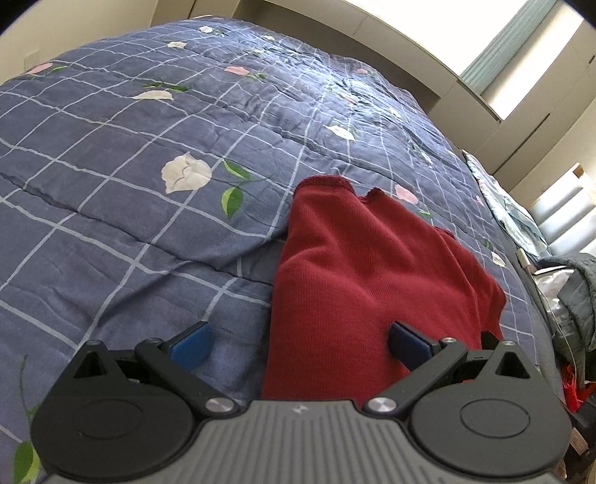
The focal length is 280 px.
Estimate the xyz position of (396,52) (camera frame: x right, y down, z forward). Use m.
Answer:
(0.569, -1.226, 1.237)

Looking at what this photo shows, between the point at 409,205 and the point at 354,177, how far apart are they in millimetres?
83

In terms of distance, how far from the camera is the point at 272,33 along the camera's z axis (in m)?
0.806

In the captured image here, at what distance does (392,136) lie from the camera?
0.513 meters

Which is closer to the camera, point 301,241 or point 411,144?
point 301,241

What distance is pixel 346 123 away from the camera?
0.461 metres

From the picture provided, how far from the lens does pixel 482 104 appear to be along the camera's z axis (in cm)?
135.5

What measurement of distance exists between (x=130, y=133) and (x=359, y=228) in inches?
8.94

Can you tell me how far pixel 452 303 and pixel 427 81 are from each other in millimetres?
1753

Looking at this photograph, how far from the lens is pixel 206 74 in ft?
1.137

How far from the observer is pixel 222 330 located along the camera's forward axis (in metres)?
0.160

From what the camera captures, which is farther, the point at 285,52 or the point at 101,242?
the point at 285,52

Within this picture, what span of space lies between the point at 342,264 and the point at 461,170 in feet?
2.154

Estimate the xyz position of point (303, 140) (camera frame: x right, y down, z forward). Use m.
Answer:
(0.003, -0.158, 0.346)

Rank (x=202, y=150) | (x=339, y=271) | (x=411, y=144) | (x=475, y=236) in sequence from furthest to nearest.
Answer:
(x=411, y=144) → (x=475, y=236) → (x=202, y=150) → (x=339, y=271)

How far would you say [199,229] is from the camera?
0.190 meters

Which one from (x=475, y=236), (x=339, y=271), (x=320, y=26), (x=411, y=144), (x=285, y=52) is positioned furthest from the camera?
(x=320, y=26)

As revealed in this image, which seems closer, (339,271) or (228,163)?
(339,271)

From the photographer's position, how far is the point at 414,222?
0.233 meters

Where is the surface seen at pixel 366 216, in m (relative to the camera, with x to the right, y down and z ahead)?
(0.051, -0.033, 0.207)

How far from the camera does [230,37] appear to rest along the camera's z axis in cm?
56.1

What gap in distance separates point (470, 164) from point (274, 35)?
0.978 m

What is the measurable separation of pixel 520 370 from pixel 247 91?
0.450 metres
